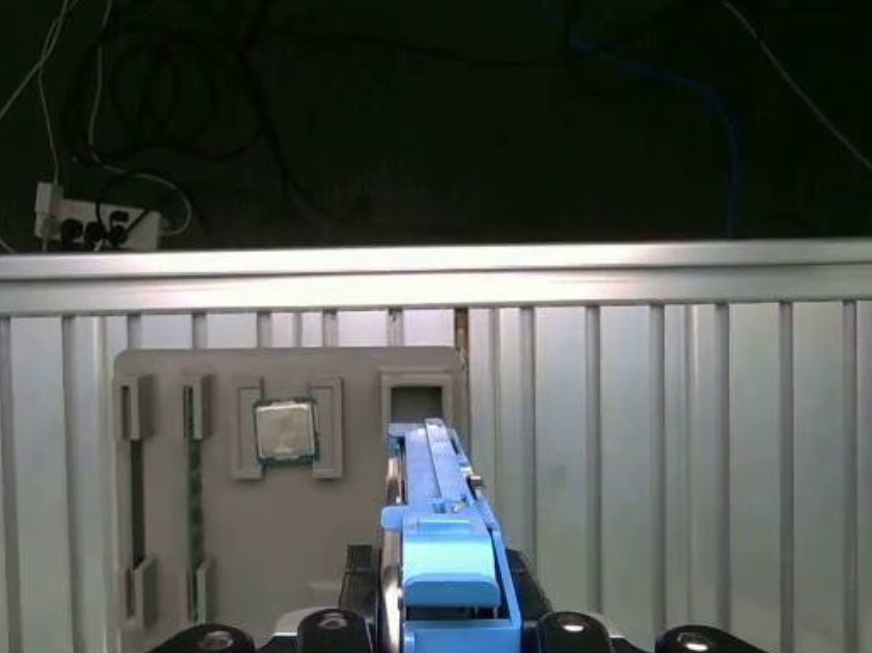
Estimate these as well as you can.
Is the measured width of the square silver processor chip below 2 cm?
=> no
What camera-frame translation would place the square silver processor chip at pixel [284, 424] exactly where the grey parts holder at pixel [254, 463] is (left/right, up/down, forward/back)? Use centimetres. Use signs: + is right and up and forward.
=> -2, -2, 0
